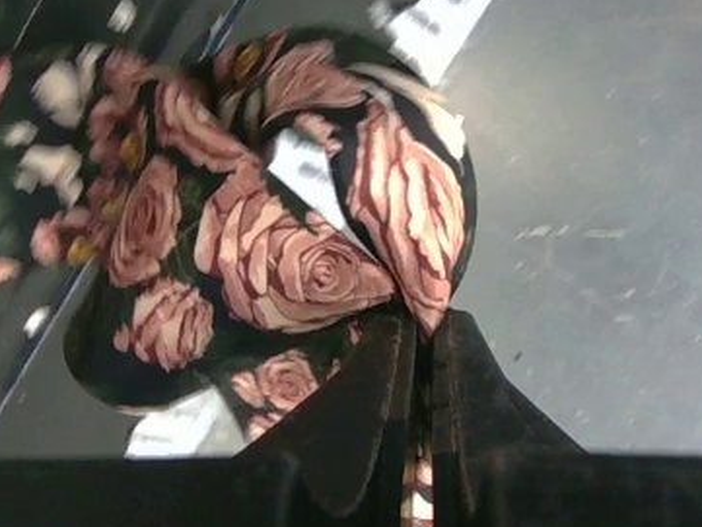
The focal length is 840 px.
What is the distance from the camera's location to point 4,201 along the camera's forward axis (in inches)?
7.95

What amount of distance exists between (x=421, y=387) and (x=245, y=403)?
0.184 ft

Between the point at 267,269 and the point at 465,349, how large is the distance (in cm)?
4.8

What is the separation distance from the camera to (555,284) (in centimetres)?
32.7

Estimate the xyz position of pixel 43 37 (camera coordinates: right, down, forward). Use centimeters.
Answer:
(-6.9, -5.1, 19.4)

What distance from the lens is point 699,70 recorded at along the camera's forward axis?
0.300 metres

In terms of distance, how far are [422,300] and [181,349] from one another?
0.057 metres

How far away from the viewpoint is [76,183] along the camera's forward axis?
0.676 ft

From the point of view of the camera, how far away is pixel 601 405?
39.3 cm

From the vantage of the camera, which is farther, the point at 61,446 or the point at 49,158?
the point at 61,446

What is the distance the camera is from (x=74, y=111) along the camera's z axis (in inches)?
7.86

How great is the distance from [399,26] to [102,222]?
95mm

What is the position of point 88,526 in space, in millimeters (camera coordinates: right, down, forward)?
(-10, 10, 34)

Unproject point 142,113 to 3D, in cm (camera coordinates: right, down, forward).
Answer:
(-4.7, -3.5, 19.7)

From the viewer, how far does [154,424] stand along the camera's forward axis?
271mm

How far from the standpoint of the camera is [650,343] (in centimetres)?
38.5

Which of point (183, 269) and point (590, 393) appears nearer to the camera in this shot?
point (183, 269)

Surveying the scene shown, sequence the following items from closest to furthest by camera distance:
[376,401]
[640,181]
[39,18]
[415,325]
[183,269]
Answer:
1. [376,401]
2. [415,325]
3. [183,269]
4. [39,18]
5. [640,181]

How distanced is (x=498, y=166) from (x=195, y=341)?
0.148 meters

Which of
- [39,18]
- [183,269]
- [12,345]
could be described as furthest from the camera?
[12,345]

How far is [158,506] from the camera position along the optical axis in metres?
0.034
